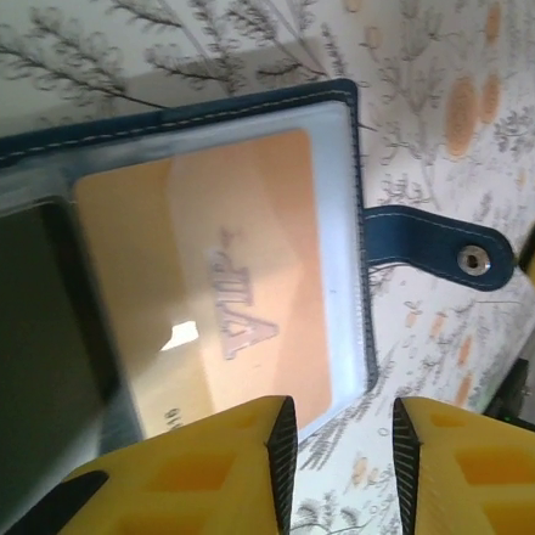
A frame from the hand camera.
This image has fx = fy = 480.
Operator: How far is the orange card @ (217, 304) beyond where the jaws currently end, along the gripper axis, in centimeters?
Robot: 2.1cm ahead.
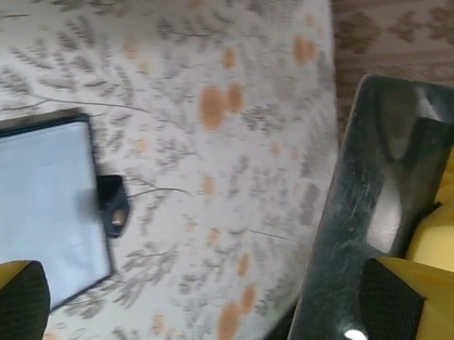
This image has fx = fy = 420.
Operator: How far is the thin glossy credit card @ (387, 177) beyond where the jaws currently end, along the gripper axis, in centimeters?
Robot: 2.8cm ahead.
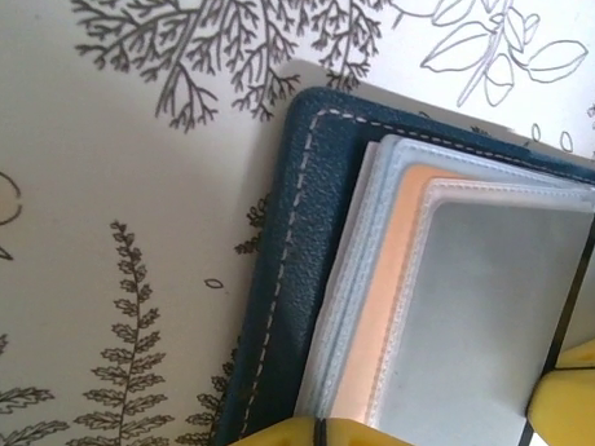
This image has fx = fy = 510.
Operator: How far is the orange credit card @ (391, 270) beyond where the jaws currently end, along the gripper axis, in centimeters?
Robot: 1.1cm ahead.
